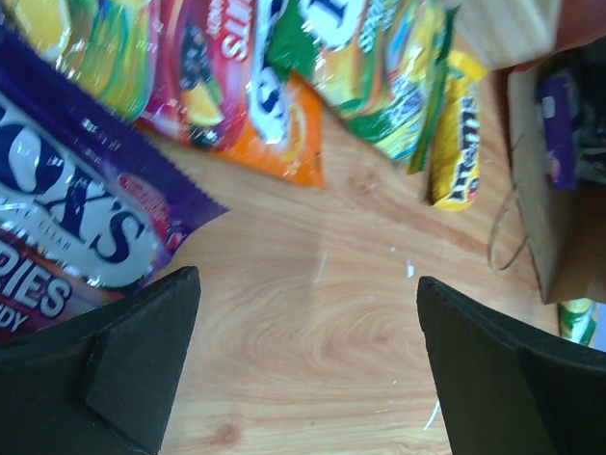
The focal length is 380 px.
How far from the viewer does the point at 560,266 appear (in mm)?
504

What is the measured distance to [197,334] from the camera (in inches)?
7.08

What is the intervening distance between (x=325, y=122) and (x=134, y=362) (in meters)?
0.171

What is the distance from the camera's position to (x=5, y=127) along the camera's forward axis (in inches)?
4.13

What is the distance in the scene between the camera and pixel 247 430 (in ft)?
0.658

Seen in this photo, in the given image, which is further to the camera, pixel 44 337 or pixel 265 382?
pixel 265 382

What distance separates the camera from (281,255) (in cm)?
21.0

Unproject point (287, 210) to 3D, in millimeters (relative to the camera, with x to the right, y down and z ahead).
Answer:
(-9, -9, 211)

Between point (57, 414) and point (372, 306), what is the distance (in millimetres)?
218

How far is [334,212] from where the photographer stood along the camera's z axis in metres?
0.235

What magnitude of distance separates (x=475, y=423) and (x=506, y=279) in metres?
0.364

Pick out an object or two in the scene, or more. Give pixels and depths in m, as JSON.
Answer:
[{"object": "purple candy packet", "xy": [62, 238], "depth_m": 0.119}]

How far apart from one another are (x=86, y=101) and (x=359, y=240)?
178 millimetres

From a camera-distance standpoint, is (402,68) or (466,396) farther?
(402,68)

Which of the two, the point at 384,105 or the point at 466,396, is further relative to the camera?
the point at 384,105

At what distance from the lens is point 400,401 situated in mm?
291

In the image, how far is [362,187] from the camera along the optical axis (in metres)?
0.250

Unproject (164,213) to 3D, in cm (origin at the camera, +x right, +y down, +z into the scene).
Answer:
(-5.5, -0.6, 15.0)
